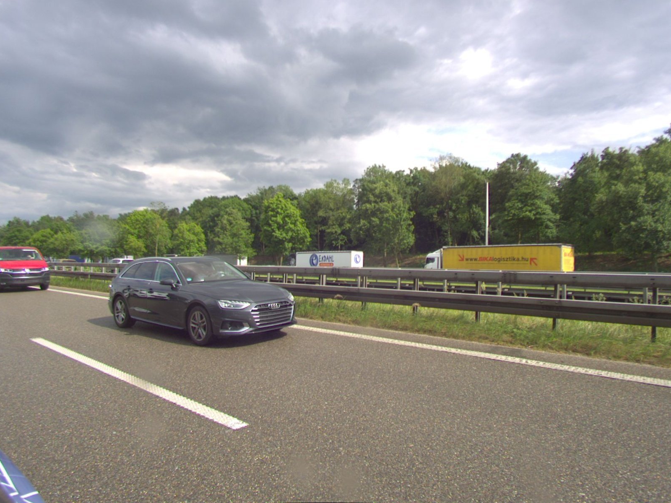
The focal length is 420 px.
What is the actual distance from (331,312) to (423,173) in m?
74.2

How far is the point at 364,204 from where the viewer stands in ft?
225

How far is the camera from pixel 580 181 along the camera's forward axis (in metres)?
51.1

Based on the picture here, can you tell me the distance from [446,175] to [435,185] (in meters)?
2.68

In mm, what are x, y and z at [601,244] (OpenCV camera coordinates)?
(39233, -988, 62650)

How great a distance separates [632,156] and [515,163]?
45.5 feet

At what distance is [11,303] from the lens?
1386 cm

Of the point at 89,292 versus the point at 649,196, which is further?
the point at 649,196

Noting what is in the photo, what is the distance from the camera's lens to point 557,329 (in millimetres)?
7222

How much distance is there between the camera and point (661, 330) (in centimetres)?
621

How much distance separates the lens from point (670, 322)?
5844 mm

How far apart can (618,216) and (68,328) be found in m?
45.2

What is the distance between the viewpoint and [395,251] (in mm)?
40721

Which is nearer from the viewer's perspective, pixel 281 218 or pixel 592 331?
pixel 592 331

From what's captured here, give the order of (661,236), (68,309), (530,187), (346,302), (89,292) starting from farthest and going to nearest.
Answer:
(530,187), (661,236), (89,292), (68,309), (346,302)

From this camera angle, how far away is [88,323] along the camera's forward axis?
9.22m

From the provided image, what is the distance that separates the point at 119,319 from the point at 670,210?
4576cm

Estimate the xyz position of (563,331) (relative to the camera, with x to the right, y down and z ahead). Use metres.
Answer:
(3.84, 1.31, 7.13)

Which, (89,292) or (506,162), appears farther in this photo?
(506,162)

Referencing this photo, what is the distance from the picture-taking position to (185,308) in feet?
23.1

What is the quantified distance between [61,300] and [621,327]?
1627 centimetres

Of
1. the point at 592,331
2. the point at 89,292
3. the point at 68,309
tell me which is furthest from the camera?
the point at 89,292

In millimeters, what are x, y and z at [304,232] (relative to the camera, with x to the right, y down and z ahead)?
(-4171, -2446, 56226)
